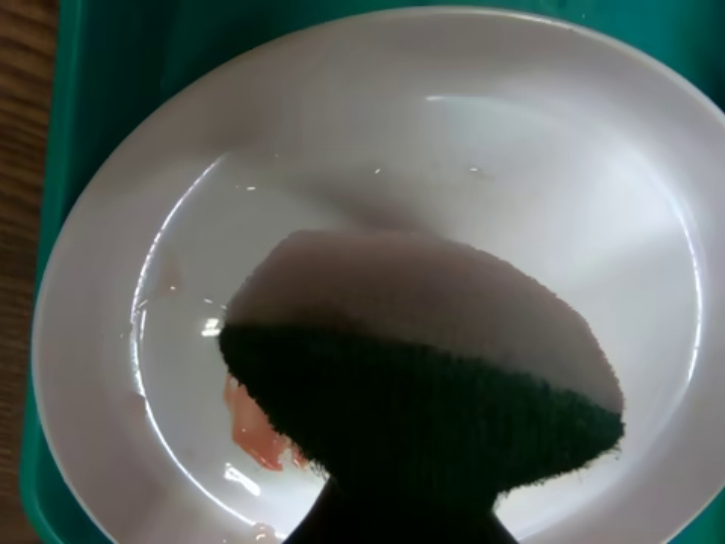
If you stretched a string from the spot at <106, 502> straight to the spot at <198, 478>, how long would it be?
24 mm
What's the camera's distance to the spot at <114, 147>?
110 mm
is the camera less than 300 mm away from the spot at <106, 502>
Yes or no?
yes
